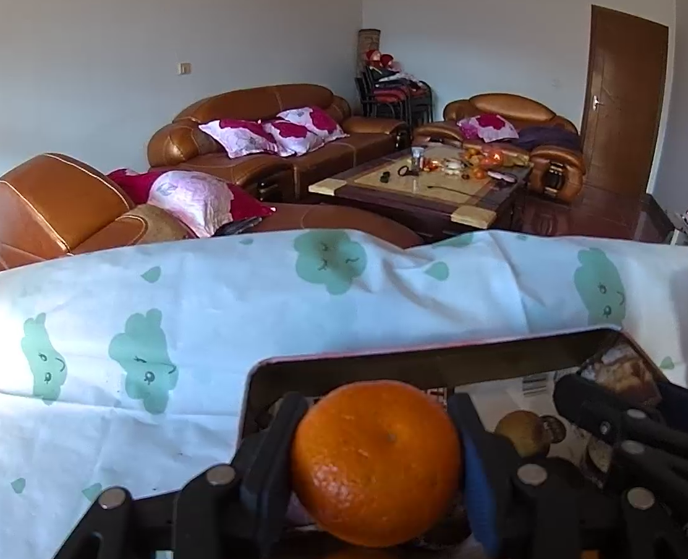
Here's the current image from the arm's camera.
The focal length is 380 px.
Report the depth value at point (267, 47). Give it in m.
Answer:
approx. 2.864 m
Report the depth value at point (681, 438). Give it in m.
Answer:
approx. 0.066 m
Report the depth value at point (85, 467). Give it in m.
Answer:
approx. 0.154 m
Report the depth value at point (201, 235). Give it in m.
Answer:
approx. 1.128 m
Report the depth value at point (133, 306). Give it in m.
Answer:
approx. 0.201 m
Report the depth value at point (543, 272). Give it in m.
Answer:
approx. 0.211 m
